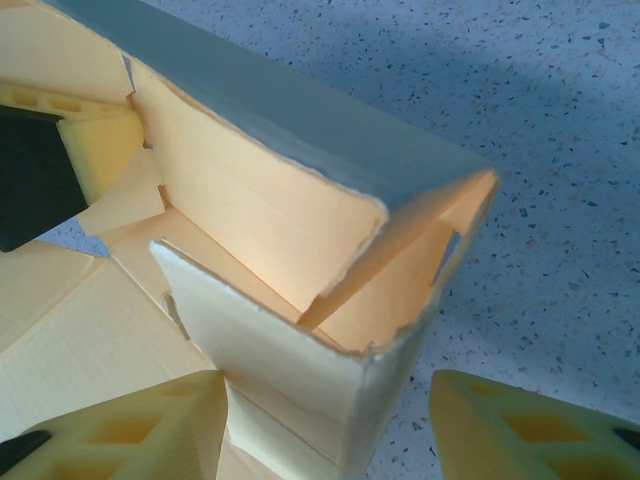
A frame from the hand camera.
Q1. Find the depth of point (594, 224). (Unit: inches)
A1. 6.9 inches

Q2. Find the depth of point (120, 160). (Unit: inches)
A2. 6.2 inches

Q3. Find the depth of point (610, 243). (Unit: inches)
A3. 6.7 inches

Q4. Find the depth of point (581, 46). (Unit: inches)
A4. 7.8 inches

